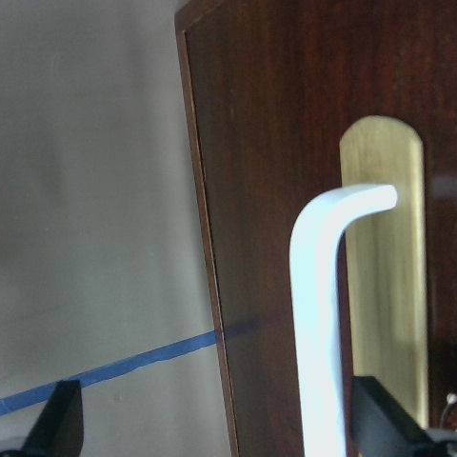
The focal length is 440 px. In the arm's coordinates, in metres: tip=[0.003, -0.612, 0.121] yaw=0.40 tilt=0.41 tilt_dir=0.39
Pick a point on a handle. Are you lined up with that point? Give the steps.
Handle: pixel (321, 224)
Where the gripper would land: (118, 301)
Error right in the image ~ 0.018 m
Error up in the image ~ 0.062 m
Image right, in the arm's axes = (cos(yaw), sin(yaw)) = (cos(0.40), sin(0.40)) = (0.921, 0.389)
Image up, in the arm's axes = (-sin(yaw), cos(yaw)) = (-0.389, 0.921)
Move = error right * image right + error up * image up = 0.018 * (0.921, 0.389) + 0.062 * (-0.389, 0.921) = (-0.008, 0.064) m
Goal = tip + move = (0.003, -0.612) + (-0.008, 0.064) = (-0.005, -0.548) m
Length of the move = sqrt((-0.008)**2 + 0.064**2) = 0.064 m
Lined up (within 0.02 m)? 0.064 >= 0.02, so no
